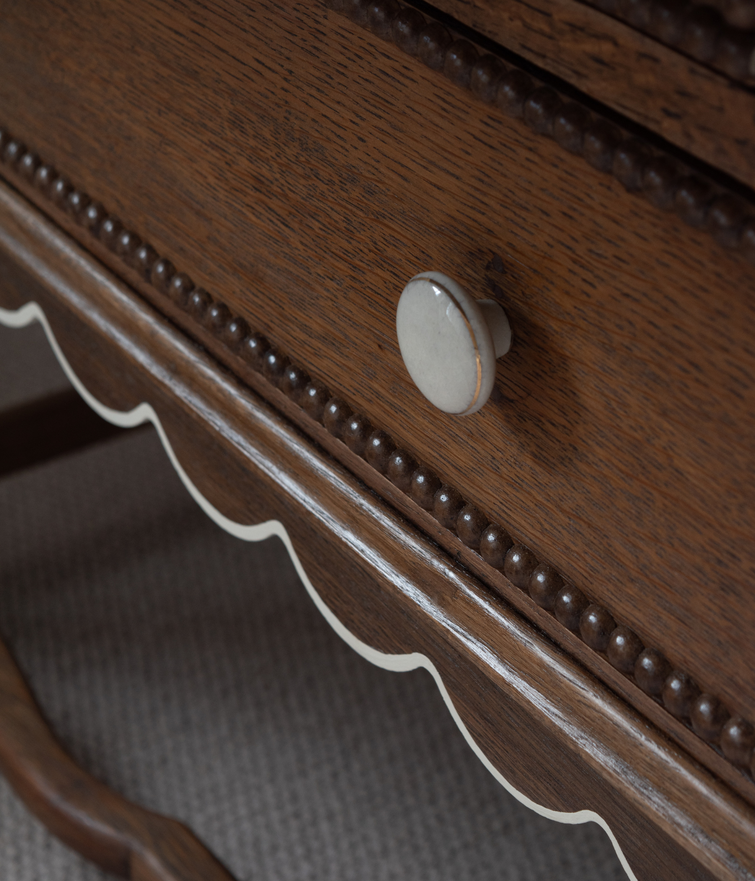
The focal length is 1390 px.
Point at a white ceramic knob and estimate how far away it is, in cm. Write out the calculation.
Position in the image: (450, 341)
Opposite edges: (423, 272), (475, 411)
Size in pixels = √((475 - 423)² + (411 - 272)²) = 148 px
Actual size ≈ 3.4 cm
Distance = focal length × actual size / size in pixels = 1390 × 3.4 / 148 = 31.9 cm
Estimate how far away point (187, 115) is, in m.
0.40
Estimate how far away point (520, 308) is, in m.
0.33
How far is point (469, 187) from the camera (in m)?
0.32
